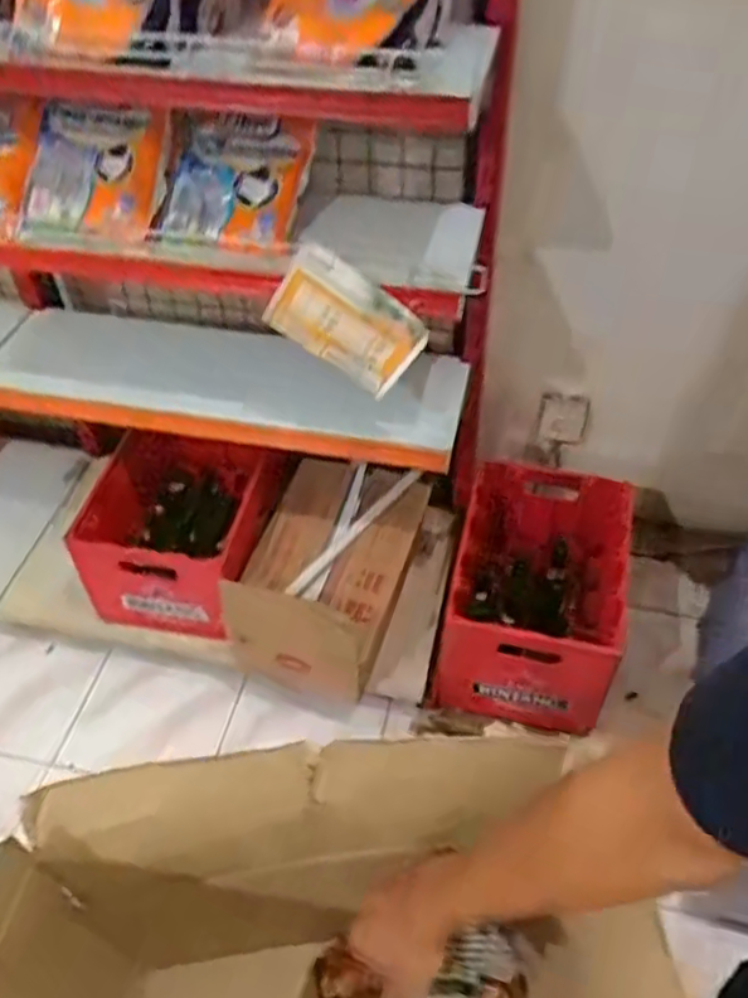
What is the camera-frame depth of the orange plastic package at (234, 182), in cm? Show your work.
Opposite edges: (155, 237), (315, 125)
True span across the line of sight ≈ 28.3 cm
Span in the image = sqrt((315 - 155)^2 + (237 - 125)^2) = 195 px
Focal length ≈ 780 px
Distance from the camera = focal length * true span / span in the image = 780 * 28.3 / 195 = 113.2 cm
